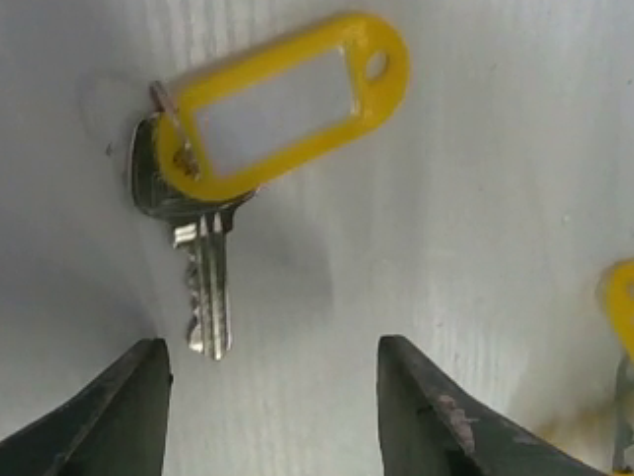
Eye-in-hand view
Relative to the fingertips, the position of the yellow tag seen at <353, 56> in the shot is higher.
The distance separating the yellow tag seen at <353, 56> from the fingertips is 58 mm.
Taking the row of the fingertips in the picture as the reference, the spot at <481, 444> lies below it.
